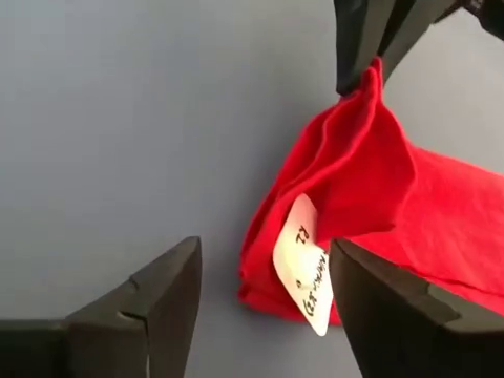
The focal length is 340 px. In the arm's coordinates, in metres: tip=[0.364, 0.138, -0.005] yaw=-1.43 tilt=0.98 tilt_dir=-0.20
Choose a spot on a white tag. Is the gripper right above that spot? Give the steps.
White tag: at (307, 268)
Spot straight below the gripper: (267, 247)
Error right in the image ≈ 0.017 m
Error up in the image ≈ -0.004 m
Image right, in the arm's axes = (cos(yaw), sin(yaw)) = (cos(-1.43), sin(-1.43)) = (0.140, -0.990)
Image up, in the arm's axes = (-sin(yaw), cos(yaw)) = (0.990, 0.140)
Move = error right · image right + error up · image up = 0.017 · (0.140, -0.990) + (-0.004) · (0.990, 0.140) = (-0.002, -0.017) m
New position = tip + move = (0.364, 0.138) + (-0.002, -0.017) = (0.362, 0.121) m
Distance to move = √((-0.002)² + (-0.017)²) = 0.017 m
Lined up (within 0.02 m)? 0.017 < 0.02, so yes
